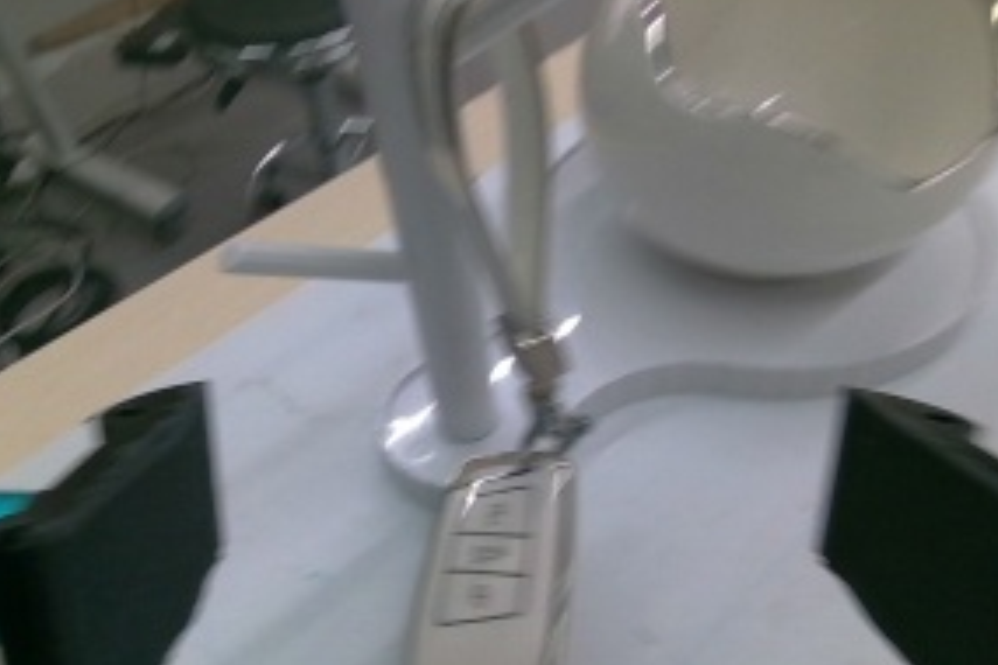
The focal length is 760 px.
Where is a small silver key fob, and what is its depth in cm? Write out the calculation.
Pixel: (488, 642)
Edge pixels: (426, 571), (569, 589)
Apparent size = √((569 - 426)² + (589 - 571)²) = 144 px
Physical size ≈ 3.9 cm
Distance from the camera = focal length × physical size / apparent size = 760 × 3.9 / 144 = 20.6 cm
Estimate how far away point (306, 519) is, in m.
0.243
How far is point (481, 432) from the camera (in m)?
0.241
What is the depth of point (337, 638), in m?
0.216
